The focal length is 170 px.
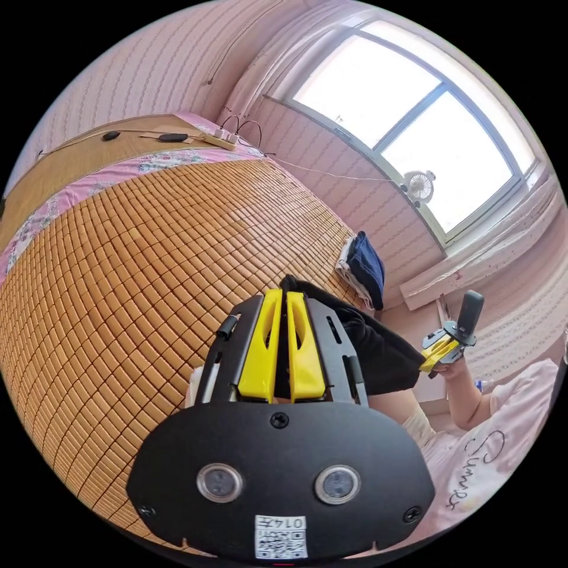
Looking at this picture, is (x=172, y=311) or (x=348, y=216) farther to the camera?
(x=348, y=216)

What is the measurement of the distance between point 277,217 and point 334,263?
24.8 centimetres

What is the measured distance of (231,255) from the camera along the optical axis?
0.36m

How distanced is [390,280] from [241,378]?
1646 millimetres

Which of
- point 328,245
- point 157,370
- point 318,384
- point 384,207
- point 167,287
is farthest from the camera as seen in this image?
point 384,207

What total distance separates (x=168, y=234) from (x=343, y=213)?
129.5cm

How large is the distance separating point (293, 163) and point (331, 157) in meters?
0.33

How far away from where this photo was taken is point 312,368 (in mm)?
69

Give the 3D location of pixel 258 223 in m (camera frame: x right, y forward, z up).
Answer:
(-0.084, 0.461, 0.196)

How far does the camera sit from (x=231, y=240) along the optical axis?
0.38 meters

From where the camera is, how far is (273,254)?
1.411 ft

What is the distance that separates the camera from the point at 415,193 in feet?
2.85

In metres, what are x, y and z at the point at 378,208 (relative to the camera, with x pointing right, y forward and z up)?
(0.705, 1.077, 0.630)

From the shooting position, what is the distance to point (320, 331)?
3.39 inches

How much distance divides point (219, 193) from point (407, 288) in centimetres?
147.7

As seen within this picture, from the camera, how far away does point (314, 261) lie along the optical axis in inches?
19.75

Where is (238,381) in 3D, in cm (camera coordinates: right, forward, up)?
(-2.0, 6.2, -3.8)

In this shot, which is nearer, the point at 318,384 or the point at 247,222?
the point at 318,384

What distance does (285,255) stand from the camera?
450 millimetres

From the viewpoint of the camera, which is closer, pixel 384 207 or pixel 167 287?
pixel 167 287

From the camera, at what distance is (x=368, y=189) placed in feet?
3.37

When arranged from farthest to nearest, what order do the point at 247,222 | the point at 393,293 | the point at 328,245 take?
the point at 393,293
the point at 328,245
the point at 247,222

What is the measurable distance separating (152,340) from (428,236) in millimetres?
1601
